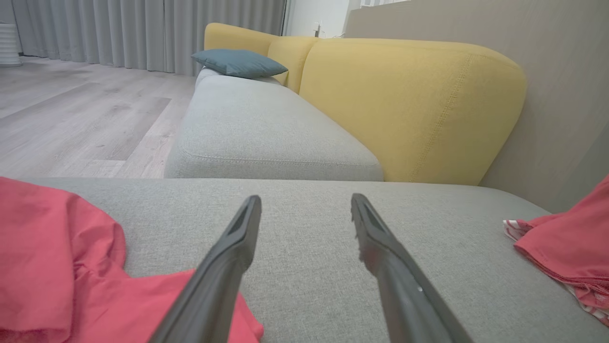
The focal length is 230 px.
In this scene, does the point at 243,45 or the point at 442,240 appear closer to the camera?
the point at 442,240

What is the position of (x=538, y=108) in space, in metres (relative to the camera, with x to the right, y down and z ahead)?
(0.652, -0.205, 0.618)

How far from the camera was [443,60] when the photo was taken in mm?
571

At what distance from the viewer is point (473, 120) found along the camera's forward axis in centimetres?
57.5

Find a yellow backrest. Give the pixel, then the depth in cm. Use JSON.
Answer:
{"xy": [404, 105], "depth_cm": 65.8}

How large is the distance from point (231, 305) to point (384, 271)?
0.048 metres

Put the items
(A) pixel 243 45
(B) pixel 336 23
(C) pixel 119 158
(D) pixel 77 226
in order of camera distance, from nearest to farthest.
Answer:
(D) pixel 77 226
(C) pixel 119 158
(B) pixel 336 23
(A) pixel 243 45

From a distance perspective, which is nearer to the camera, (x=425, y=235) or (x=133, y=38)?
(x=425, y=235)

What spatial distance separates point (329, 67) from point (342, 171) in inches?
28.92

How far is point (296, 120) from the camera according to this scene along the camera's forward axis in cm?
72.1

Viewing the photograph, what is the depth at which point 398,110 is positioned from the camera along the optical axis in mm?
678

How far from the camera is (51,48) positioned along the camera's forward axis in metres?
2.498

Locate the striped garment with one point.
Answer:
[570,242]

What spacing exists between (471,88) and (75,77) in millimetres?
3006

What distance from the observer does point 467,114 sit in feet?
1.843

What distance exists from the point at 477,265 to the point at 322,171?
14.63 inches

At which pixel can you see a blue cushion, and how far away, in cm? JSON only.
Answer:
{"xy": [238, 62], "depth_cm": 142.8}

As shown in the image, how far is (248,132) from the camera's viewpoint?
1.910 ft

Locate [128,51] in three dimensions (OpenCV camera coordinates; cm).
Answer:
(-216.5, -159.9, 275.1)

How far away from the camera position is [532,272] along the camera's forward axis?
0.918ft
